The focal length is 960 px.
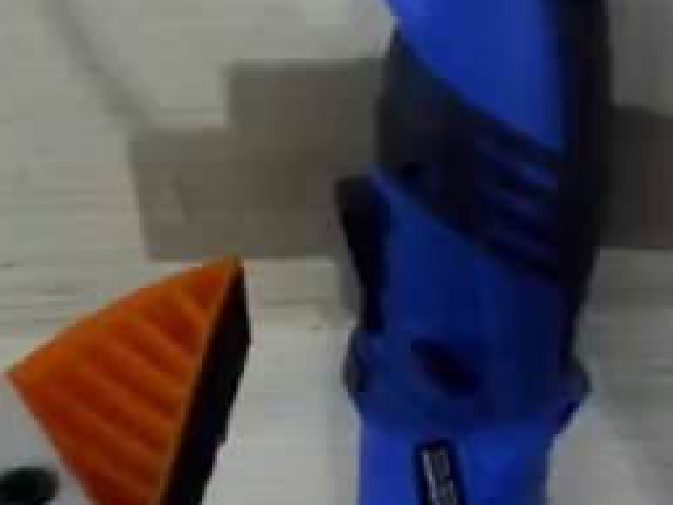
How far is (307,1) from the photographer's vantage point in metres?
0.20

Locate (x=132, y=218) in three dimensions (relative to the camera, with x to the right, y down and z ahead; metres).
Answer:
(-0.048, -0.008, 0.233)

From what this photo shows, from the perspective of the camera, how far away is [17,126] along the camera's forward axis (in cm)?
22.3

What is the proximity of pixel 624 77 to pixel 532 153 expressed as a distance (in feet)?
0.14

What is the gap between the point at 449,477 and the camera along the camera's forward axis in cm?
21.3

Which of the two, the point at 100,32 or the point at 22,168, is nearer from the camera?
the point at 100,32

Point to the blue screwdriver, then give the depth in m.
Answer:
[480, 234], 0.183 m

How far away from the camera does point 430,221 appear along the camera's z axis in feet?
0.61

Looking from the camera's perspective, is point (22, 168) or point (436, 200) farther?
point (22, 168)

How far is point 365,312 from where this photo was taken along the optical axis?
20.7 cm

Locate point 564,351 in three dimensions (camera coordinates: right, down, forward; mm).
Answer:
(50, 22, 205)

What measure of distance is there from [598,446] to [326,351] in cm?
8.1

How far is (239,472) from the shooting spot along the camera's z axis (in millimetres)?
277

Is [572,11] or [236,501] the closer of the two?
[572,11]

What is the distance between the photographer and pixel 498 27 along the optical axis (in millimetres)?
162

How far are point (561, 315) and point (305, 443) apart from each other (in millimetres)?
99

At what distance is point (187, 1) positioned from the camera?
203mm

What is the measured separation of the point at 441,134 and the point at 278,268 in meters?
0.07
